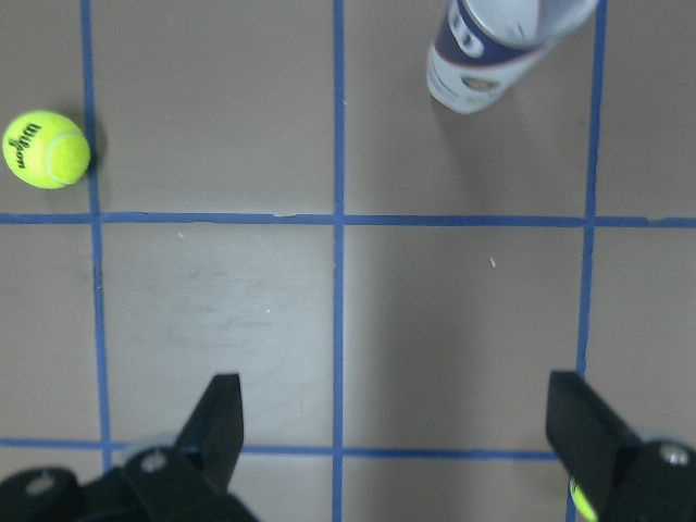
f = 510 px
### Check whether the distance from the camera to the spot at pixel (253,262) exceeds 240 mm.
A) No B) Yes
B) Yes

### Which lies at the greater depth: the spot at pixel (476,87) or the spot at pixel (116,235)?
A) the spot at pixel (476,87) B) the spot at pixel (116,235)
B) the spot at pixel (116,235)

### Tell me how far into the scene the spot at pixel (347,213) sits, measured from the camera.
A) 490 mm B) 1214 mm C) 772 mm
A) 490 mm

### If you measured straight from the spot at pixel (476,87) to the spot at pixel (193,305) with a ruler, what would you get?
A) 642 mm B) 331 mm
B) 331 mm

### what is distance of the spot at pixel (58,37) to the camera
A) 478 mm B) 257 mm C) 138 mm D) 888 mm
A) 478 mm

